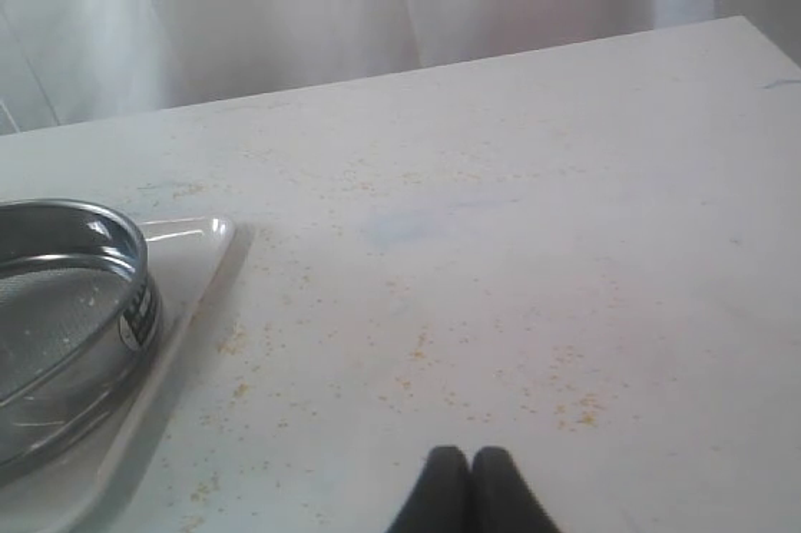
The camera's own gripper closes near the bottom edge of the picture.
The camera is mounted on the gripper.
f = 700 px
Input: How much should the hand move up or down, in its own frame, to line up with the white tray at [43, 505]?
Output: The gripper should go 120 mm down.
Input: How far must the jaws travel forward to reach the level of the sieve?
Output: 300 mm forward.
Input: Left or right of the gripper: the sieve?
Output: Looks like left.
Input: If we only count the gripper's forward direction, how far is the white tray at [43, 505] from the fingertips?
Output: Roughly 174 mm ahead of the tips.
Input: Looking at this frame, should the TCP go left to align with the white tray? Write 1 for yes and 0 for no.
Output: 1
